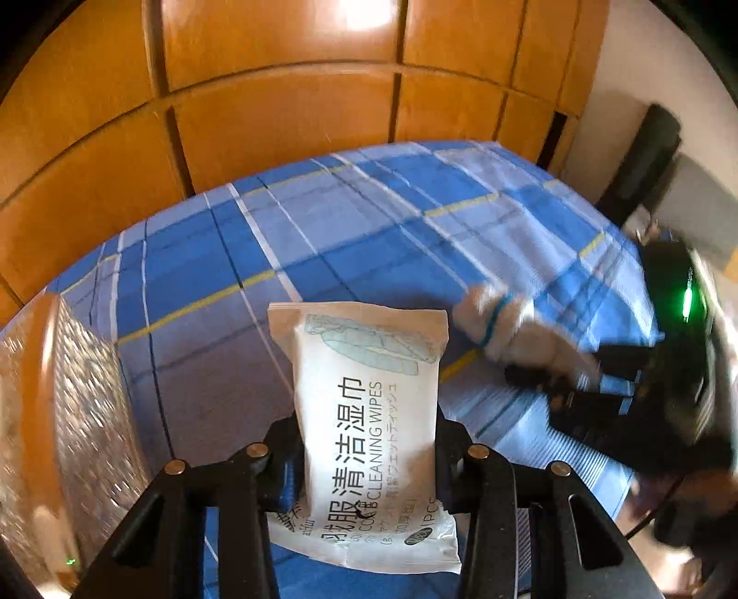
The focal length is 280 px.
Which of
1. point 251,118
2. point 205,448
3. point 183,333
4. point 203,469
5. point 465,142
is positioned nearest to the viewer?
point 203,469

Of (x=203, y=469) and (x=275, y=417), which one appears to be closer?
(x=203, y=469)

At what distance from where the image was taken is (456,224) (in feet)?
0.997

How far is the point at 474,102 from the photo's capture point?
0.487m

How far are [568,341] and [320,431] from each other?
0.505ft

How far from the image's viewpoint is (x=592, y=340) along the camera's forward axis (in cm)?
21.3

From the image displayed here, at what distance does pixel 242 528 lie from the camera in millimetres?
45

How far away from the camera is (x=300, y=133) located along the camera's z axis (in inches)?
14.64

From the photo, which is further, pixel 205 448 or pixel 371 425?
pixel 205 448

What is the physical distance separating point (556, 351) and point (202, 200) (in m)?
0.418

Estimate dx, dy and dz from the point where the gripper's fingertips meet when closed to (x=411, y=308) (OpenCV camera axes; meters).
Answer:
(0.036, -0.046, 0.098)

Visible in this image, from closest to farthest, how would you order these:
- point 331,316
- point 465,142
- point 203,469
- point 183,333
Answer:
1. point 203,469
2. point 331,316
3. point 183,333
4. point 465,142

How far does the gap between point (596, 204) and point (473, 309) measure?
1284 mm

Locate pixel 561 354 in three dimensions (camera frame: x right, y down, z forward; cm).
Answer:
(12.3, 2.1, 14.9)

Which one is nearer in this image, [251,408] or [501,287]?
[251,408]

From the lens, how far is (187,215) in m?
0.289

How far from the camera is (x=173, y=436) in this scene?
0.469 ft

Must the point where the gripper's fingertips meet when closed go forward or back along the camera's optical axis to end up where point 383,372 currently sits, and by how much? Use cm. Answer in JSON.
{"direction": "back", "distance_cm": 3.3}

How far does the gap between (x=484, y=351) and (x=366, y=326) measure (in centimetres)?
13.1

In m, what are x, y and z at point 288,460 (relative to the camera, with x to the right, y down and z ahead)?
(-0.023, 0.040, 0.073)

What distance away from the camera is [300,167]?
1.204 feet

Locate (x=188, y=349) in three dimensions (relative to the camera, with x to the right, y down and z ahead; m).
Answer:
(-0.136, 0.021, 0.185)

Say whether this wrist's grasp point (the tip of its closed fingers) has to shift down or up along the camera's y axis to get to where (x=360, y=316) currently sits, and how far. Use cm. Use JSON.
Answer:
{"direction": "up", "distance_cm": 3.7}

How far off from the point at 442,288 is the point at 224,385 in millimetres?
193

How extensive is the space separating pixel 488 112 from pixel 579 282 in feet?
1.845

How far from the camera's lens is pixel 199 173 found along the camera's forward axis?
0.324 m

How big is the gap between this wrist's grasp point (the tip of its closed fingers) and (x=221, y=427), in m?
0.101
